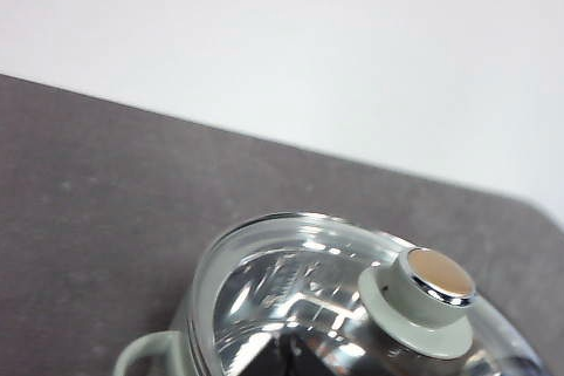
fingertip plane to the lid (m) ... 0.138
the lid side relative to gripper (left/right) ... right
